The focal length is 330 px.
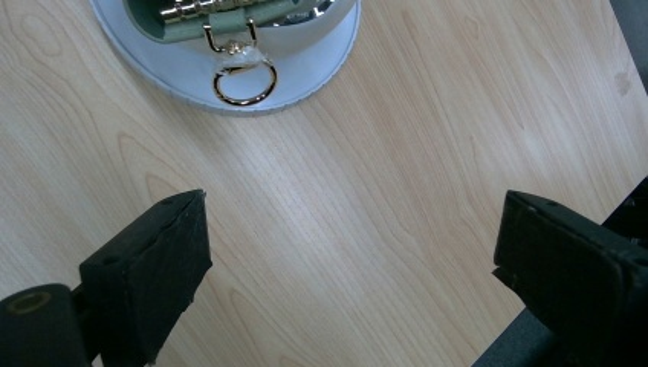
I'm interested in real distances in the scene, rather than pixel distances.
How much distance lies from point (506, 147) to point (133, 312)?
12.27 inches

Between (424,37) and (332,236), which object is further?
(424,37)

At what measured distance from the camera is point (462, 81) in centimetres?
27.9

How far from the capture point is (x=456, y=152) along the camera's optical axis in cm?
27.5

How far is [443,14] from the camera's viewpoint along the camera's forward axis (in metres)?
0.275

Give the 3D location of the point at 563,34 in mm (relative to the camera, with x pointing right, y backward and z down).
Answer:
(235, -321, -146)

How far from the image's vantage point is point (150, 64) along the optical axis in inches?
7.44

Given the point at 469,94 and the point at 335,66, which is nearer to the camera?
the point at 335,66

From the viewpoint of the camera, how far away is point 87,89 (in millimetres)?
189

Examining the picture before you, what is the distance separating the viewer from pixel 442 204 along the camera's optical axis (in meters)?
0.269

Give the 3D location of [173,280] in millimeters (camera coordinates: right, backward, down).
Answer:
(-33, -74, 21)

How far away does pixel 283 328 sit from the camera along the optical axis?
224mm

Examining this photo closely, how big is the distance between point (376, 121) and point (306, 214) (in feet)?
0.291

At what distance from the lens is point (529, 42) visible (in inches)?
12.06

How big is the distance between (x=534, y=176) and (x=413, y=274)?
0.504 ft

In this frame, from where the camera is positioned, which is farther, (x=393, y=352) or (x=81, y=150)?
(x=393, y=352)

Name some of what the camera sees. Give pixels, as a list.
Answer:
- pouch [231, 11]
- gold ring [246, 84]

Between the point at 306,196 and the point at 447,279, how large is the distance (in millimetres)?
137
